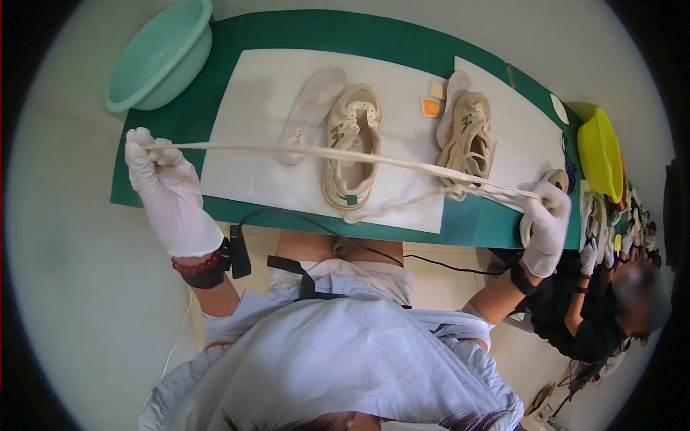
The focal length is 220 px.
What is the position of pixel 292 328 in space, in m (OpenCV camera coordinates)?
(-0.059, 0.130, 0.222)

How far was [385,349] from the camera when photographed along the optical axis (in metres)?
0.215

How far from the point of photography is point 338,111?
0.363m

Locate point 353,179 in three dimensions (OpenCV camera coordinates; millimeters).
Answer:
(16, -60, 376)

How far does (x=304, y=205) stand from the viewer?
1.343ft

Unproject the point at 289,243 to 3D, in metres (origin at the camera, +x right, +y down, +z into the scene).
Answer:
(-0.140, 0.075, 0.553)

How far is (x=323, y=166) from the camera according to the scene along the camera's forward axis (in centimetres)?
39.5

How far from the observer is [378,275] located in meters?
0.538

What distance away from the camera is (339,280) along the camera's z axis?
0.441 meters

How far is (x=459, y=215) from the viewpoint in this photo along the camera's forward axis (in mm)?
435

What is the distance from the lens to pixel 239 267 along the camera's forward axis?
0.893ft

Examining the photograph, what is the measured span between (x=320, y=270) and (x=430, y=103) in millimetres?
488

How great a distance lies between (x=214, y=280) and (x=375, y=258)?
1.376 feet

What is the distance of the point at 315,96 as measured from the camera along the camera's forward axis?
0.401m
